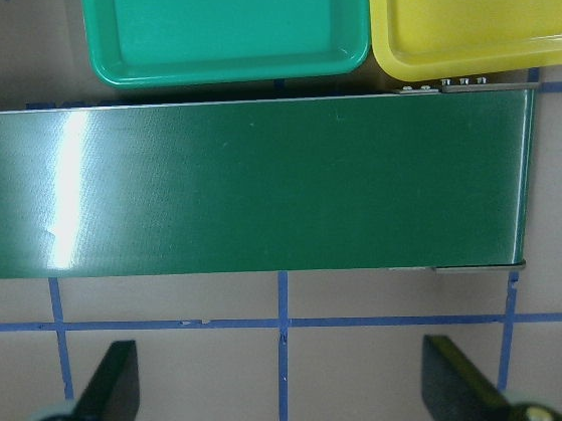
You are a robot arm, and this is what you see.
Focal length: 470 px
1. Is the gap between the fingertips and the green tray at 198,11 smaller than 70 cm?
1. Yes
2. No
1.
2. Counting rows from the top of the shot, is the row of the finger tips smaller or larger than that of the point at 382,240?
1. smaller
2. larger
2.
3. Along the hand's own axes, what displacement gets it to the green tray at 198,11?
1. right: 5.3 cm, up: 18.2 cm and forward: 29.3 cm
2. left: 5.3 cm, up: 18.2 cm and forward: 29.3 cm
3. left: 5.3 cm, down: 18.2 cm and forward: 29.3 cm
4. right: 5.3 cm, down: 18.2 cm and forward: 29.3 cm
2.
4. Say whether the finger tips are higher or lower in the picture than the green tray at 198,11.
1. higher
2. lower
2.
